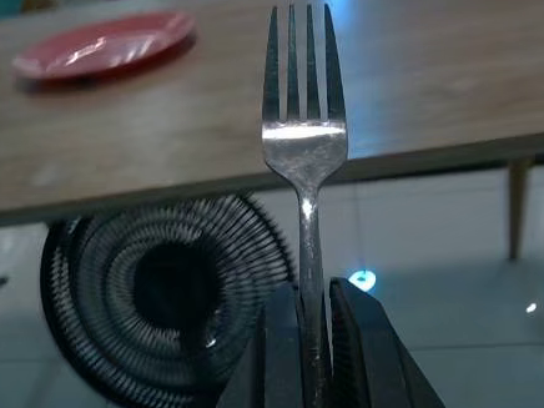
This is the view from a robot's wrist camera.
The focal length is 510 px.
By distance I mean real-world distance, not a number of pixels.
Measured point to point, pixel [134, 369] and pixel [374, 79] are 21.1 inches apart.
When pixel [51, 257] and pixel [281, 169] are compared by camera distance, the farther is pixel [51, 257].
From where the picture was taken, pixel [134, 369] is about 28.7 inches away.
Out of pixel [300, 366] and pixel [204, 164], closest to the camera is pixel [300, 366].
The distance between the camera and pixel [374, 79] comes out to 17.3 inches.
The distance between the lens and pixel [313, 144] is 5.1 inches.
